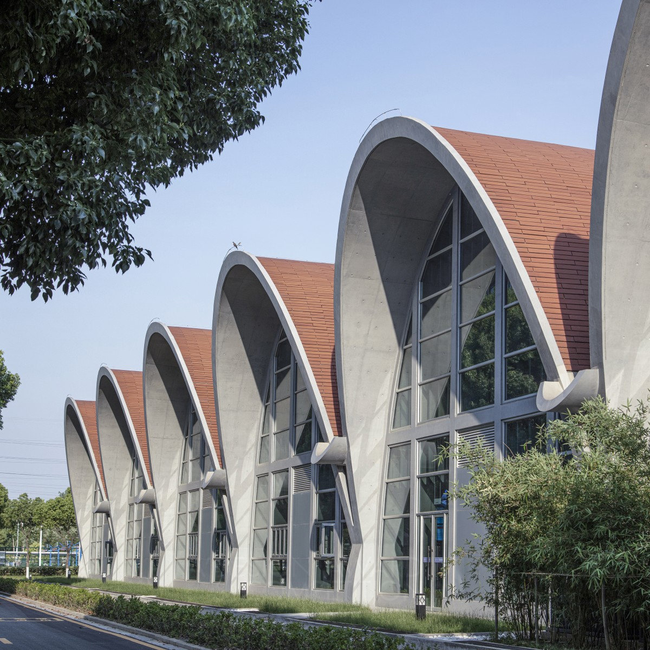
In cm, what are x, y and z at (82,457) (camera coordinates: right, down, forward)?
(-1776, 972, 6669)

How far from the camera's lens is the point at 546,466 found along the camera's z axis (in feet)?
45.8

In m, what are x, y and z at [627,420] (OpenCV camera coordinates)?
(4.24, 1.34, 12.78)

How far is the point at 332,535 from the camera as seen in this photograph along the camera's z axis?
29.0 m

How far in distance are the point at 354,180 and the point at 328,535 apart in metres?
11.6

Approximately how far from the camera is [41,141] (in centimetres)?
956

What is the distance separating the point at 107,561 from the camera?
200ft

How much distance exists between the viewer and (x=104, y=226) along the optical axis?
1069cm

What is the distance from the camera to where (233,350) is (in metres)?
35.9

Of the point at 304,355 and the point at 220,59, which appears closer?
the point at 220,59

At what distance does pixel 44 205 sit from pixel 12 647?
1091 centimetres

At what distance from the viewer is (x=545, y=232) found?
64.8 feet

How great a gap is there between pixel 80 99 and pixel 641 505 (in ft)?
28.4

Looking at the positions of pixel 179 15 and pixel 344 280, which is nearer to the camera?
pixel 179 15

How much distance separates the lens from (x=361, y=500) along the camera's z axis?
26234mm

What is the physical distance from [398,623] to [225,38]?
12.2m

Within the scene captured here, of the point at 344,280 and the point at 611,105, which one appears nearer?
the point at 611,105

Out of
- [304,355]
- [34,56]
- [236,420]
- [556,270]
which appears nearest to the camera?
[34,56]

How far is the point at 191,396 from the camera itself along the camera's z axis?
133 ft

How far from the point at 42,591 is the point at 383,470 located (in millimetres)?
15094

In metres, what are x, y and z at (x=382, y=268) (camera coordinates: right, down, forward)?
(1.64, -1.62, 26.17)

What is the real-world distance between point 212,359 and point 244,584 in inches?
371

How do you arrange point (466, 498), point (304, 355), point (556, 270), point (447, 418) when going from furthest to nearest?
point (304, 355)
point (447, 418)
point (556, 270)
point (466, 498)
